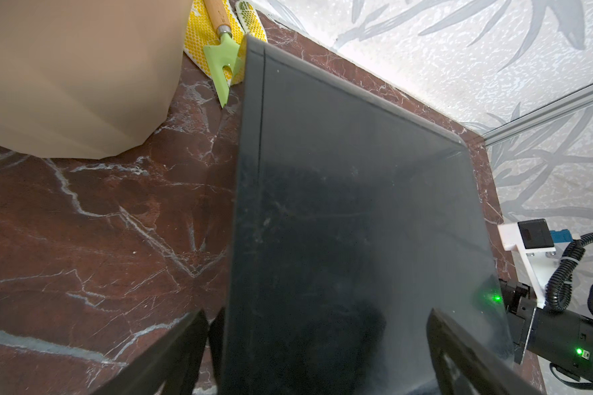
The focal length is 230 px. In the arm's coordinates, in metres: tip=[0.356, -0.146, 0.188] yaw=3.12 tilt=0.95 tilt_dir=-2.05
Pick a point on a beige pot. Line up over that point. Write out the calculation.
Beige pot: at (83, 71)
Spot straight below the gripper: (315, 320)
Error right in the image ≈ -0.108 m
Error up in the image ≈ 0.106 m
Image right, in the arm's axes = (cos(yaw), sin(yaw)) = (cos(3.12), sin(3.12)) = (-1.000, 0.022)
Image up, in the arm's axes = (-sin(yaw), cos(yaw)) = (-0.022, -1.000)
Move = error right * image right + error up * image up = -0.108 * (-1.000, 0.022) + 0.106 * (-0.022, -1.000) = (0.106, -0.108) m
Target = tip + move = (0.356, -0.146) + (0.106, -0.108) = (0.462, -0.254) m
Distance to move = sqrt(0.106^2 + (-0.108)^2) = 0.151 m
Already lined up (within 0.02 m)? 0.151 >= 0.02, so no
